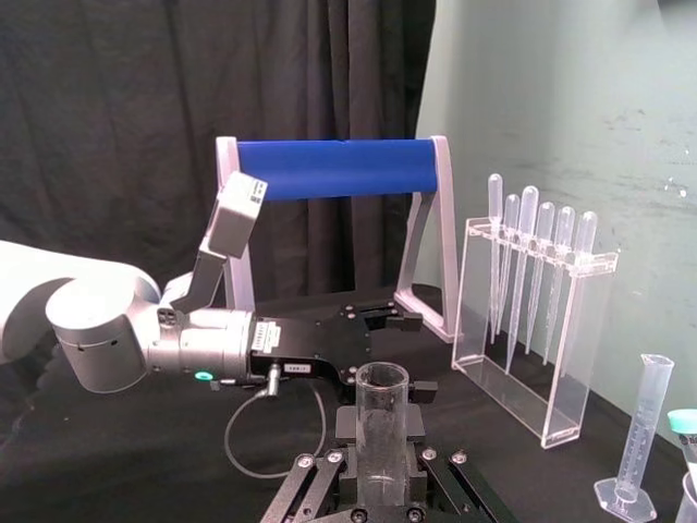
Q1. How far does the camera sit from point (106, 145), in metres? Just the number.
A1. 1.070

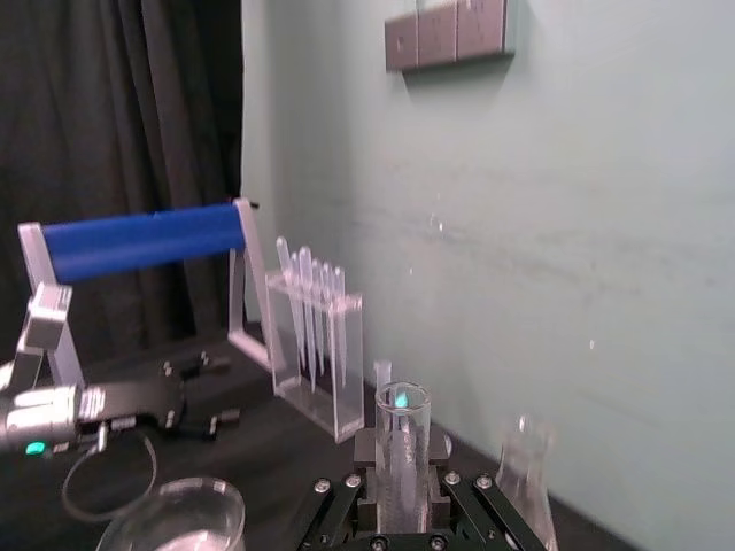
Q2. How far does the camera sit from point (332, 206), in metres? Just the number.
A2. 1.177

